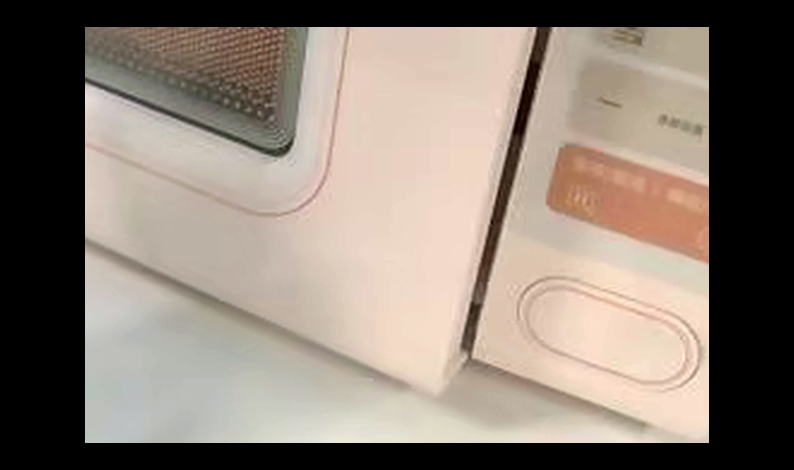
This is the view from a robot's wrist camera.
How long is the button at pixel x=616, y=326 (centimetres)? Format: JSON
{"answer_cm": 5.7}

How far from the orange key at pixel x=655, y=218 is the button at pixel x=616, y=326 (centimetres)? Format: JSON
{"answer_cm": 3.9}

